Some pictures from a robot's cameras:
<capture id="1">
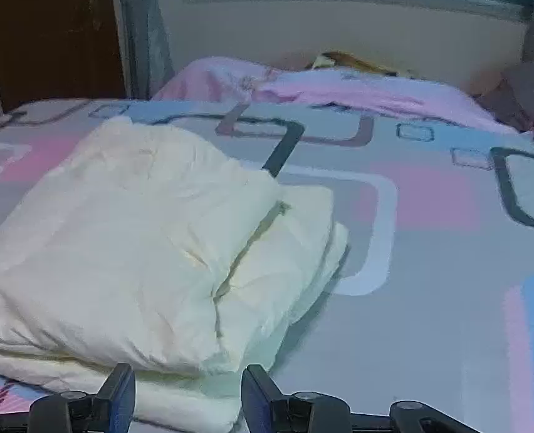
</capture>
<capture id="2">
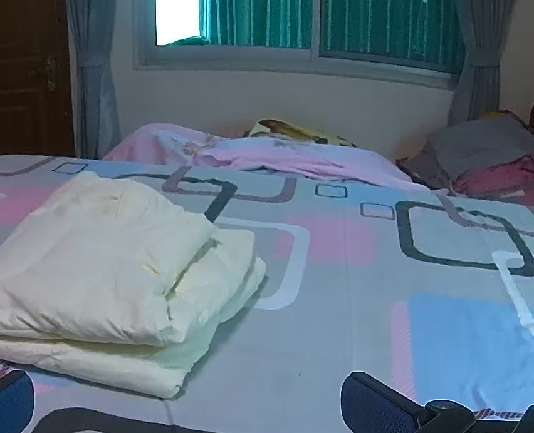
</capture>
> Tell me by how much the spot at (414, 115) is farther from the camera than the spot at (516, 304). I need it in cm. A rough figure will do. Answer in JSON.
{"result_cm": 165}
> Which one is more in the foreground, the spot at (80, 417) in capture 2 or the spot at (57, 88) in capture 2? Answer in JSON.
{"result": "spot at (80, 417) in capture 2"}
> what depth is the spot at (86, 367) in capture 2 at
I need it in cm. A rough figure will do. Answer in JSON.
{"result_cm": 37}
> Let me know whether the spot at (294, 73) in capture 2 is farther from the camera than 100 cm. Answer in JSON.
{"result": true}
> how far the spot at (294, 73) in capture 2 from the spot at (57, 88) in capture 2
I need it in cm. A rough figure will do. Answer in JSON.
{"result_cm": 120}
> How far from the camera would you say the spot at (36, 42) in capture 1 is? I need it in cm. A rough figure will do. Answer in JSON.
{"result_cm": 213}
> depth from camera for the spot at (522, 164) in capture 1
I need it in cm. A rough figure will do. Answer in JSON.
{"result_cm": 63}
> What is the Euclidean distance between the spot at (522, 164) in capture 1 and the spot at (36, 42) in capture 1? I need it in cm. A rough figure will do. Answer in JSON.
{"result_cm": 233}
